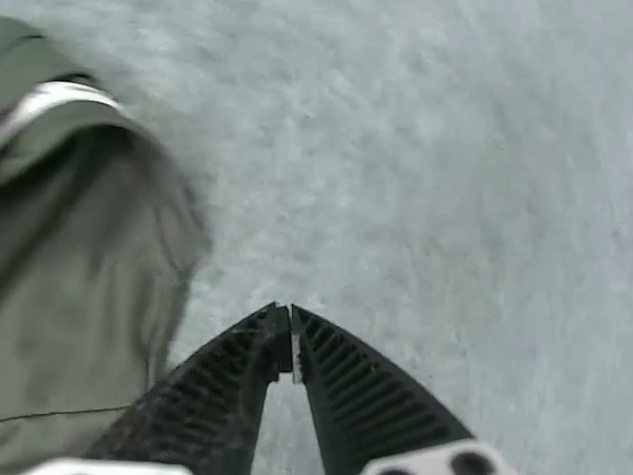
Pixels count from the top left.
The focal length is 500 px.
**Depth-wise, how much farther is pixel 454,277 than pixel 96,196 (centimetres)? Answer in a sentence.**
The range offset of pixel 454,277 beyond pixel 96,196 is 4 centimeters.

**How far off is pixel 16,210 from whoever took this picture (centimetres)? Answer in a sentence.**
Pixel 16,210 is at a depth of 21 centimeters.

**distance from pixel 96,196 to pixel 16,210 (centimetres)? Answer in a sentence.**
distance from pixel 96,196 to pixel 16,210 is roughly 3 centimeters

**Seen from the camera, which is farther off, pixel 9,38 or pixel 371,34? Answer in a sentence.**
Of pixel 9,38 and pixel 371,34, the more distant from the viewpoint is pixel 371,34.

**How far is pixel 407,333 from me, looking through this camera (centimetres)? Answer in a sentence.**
The camera depth at pixel 407,333 is 26 centimeters.

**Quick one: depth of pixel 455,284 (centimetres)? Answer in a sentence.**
Pixel 455,284 has a depth from the camera of 27 centimeters.

